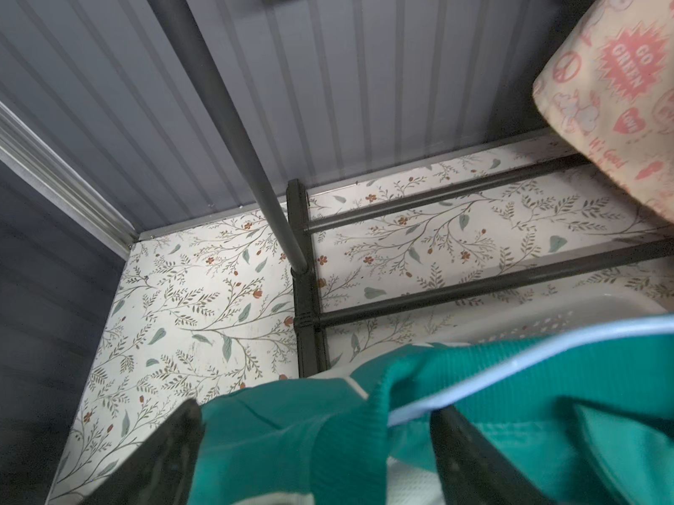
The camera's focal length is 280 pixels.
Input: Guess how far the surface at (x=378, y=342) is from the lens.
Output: around 380 mm
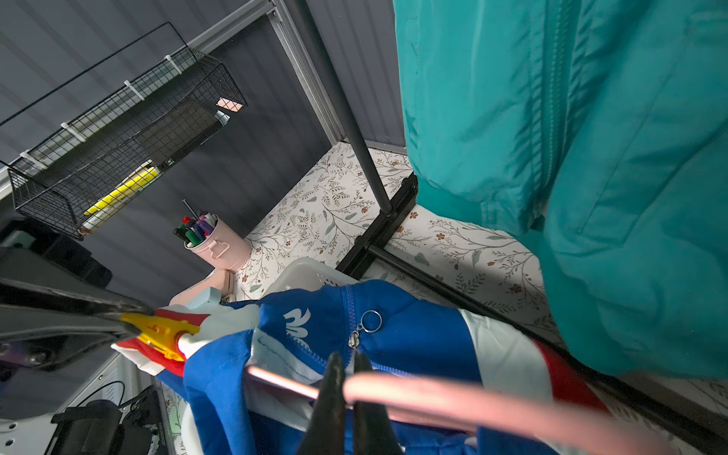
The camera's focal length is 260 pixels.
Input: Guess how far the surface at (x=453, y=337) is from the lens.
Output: around 214 mm
